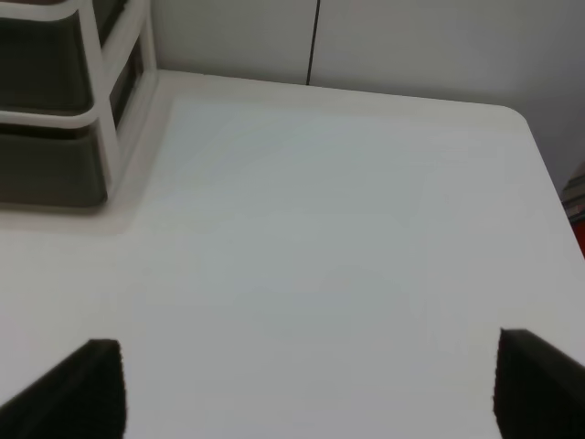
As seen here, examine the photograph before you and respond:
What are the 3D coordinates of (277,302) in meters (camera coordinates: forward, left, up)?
(0.421, 0.010, -0.060)

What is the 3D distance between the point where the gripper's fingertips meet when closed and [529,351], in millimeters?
44

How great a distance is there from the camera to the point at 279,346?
1.299ft

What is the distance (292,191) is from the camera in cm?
50.6

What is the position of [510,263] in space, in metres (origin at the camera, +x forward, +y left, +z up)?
(0.469, -0.186, -0.034)

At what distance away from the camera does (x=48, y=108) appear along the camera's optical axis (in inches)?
15.33

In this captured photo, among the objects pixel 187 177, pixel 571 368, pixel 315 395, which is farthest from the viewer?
pixel 187 177

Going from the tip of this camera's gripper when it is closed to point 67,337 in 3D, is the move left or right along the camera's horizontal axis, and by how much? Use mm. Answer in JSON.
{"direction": "left", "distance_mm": 160}

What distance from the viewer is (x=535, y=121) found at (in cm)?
67.9

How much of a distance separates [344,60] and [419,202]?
0.210 metres

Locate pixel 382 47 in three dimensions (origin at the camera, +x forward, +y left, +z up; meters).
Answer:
(0.613, -0.102, 0.195)

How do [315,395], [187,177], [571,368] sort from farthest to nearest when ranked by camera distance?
1. [187,177]
2. [315,395]
3. [571,368]

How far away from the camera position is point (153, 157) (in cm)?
52.1

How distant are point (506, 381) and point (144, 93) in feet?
1.682

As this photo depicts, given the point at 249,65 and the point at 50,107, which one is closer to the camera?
the point at 50,107

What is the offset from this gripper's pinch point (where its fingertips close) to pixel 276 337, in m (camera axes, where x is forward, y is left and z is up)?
(0.281, 0.015, -0.053)

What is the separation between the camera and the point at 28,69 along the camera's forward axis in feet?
1.209

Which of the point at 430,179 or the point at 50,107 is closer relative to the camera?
the point at 50,107

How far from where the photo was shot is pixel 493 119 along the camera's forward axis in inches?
24.02

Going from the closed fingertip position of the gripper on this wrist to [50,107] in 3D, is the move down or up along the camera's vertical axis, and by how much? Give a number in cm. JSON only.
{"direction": "up", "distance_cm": 11.2}

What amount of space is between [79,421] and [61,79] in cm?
32.4

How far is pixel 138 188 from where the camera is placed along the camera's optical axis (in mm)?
492

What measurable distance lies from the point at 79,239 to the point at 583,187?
0.638 metres

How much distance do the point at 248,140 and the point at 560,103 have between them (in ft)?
1.260

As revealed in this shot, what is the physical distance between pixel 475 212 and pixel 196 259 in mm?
257

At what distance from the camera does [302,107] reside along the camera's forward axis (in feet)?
1.956
